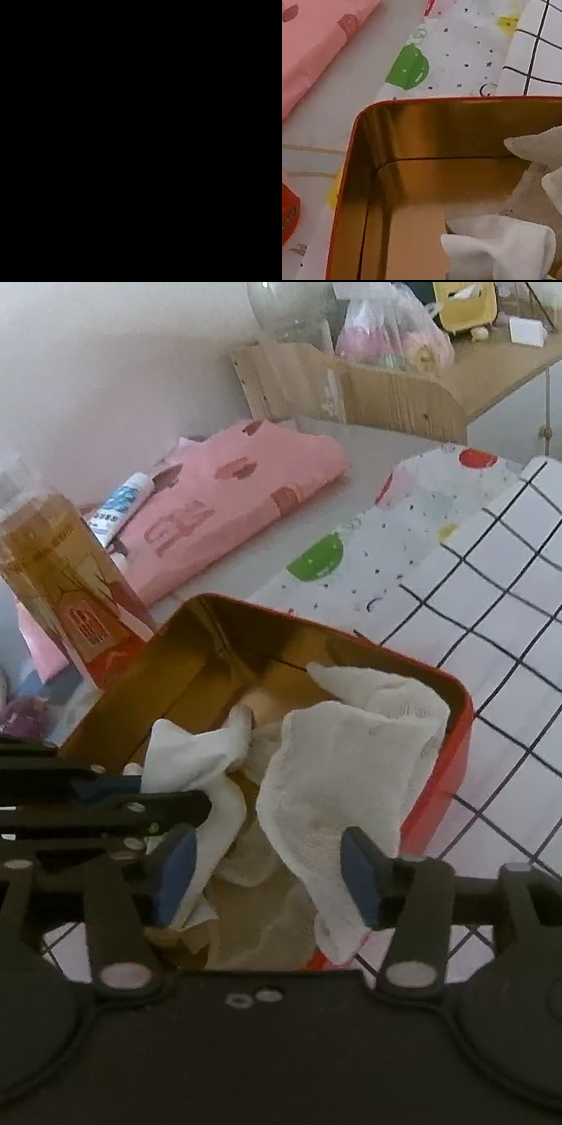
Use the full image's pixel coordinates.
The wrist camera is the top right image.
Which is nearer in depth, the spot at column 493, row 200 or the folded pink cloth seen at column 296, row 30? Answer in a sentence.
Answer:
It's the spot at column 493, row 200.
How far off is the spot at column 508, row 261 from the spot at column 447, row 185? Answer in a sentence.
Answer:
I get 12.2 cm.
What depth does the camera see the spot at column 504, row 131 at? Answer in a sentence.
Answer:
It's roughly 23.1 cm from the lens.
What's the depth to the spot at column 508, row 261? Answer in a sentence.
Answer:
I'd estimate 13.2 cm.
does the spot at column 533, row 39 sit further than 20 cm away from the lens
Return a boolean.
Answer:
true
